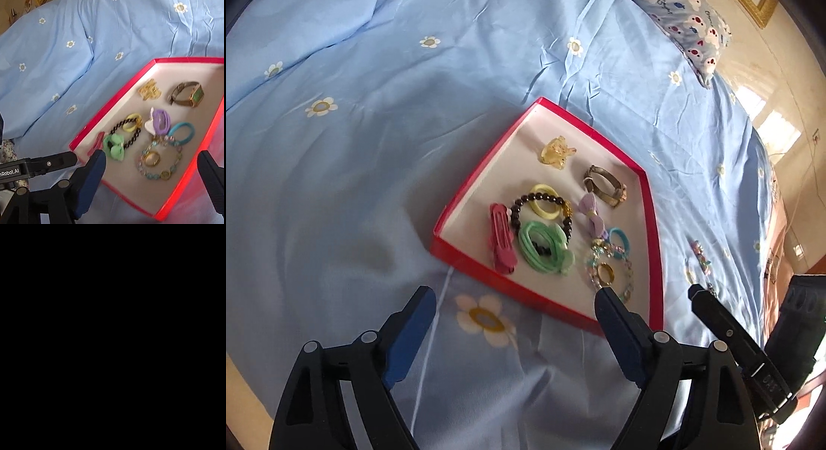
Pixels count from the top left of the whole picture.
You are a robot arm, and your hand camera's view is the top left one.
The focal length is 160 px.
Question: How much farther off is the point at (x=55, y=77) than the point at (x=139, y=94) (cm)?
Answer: 40 centimeters

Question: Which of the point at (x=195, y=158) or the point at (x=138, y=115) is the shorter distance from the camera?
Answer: the point at (x=195, y=158)

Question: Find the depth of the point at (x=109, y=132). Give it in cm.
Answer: 29 centimeters

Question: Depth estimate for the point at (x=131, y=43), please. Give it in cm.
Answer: 62 centimeters

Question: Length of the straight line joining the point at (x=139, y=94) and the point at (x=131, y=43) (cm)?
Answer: 38 centimeters

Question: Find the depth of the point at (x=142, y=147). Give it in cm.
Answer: 22 centimeters

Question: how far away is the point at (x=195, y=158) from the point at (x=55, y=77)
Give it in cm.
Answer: 74 centimeters

